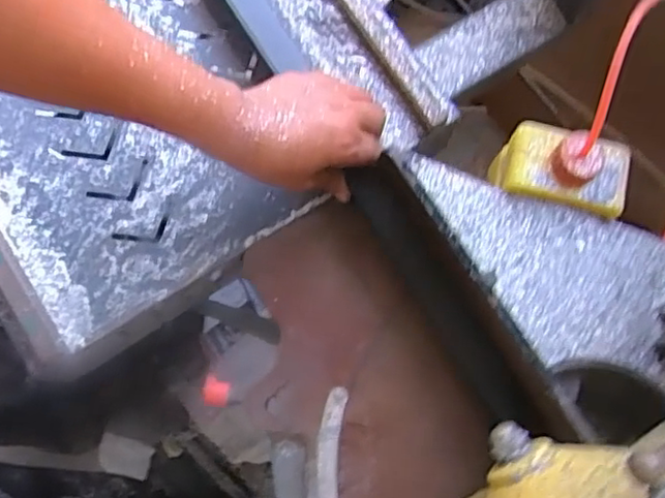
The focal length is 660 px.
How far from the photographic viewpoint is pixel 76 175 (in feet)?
1.814

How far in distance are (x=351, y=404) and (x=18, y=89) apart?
319 millimetres

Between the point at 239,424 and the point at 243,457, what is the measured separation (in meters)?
0.055

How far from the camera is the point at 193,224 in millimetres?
546

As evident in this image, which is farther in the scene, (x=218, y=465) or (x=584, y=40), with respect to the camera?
(x=218, y=465)

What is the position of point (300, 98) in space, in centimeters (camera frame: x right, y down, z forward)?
(-2.2, -10.6, 46.5)

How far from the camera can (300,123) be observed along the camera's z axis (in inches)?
18.08

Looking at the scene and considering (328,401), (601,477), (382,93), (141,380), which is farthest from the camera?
(141,380)

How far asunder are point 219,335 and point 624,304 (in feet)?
2.403

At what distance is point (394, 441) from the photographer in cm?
50.3

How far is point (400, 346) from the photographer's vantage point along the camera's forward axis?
1.697 feet

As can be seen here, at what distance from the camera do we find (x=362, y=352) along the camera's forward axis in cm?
52.1

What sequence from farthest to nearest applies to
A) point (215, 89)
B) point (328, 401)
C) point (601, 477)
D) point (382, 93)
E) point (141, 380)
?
point (141, 380) → point (382, 93) → point (328, 401) → point (215, 89) → point (601, 477)

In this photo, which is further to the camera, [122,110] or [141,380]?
[141,380]

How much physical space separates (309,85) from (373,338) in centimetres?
20.1

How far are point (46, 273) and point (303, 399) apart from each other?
230 millimetres

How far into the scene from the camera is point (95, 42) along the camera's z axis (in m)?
0.351

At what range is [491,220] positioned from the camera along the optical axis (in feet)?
1.768

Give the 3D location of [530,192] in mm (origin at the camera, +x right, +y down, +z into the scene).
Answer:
(163, -46, 537)

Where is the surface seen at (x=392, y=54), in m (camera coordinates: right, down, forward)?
(0.052, -0.167, 0.565)

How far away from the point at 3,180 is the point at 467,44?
1.392 ft

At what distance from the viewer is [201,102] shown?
406mm

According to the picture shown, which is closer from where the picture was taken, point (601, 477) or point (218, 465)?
point (601, 477)
